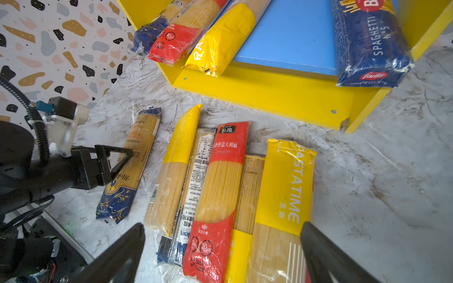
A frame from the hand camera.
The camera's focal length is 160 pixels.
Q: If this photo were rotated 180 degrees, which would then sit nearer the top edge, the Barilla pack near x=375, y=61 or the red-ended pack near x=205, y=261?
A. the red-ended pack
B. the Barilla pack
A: A
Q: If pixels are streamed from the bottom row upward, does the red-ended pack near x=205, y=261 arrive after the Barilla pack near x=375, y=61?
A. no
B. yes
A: A
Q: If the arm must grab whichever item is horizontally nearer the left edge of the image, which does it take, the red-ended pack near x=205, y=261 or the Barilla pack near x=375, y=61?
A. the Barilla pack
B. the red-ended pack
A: B
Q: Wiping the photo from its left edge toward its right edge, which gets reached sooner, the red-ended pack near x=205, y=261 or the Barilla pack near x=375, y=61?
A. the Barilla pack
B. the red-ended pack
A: B
